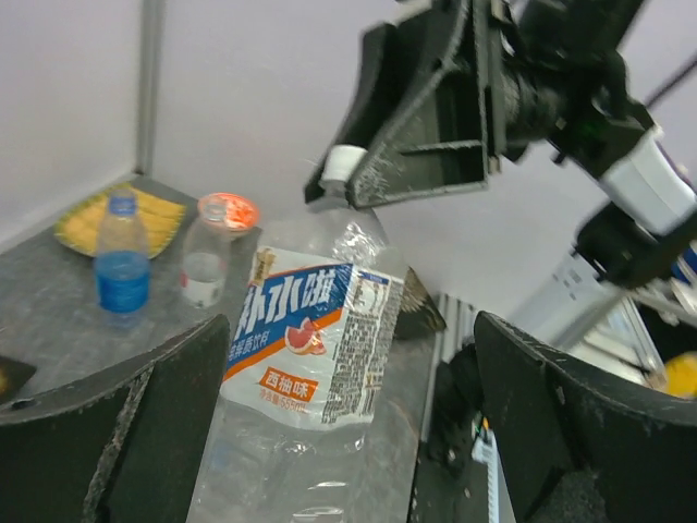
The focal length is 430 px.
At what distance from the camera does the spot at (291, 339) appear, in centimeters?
18.0 centimeters
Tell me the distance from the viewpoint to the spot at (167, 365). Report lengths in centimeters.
10.0 centimeters
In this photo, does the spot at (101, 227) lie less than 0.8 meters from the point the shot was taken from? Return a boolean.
True
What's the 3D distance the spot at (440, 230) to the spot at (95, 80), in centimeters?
69.1 centimeters
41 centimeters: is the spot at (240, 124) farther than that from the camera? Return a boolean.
True
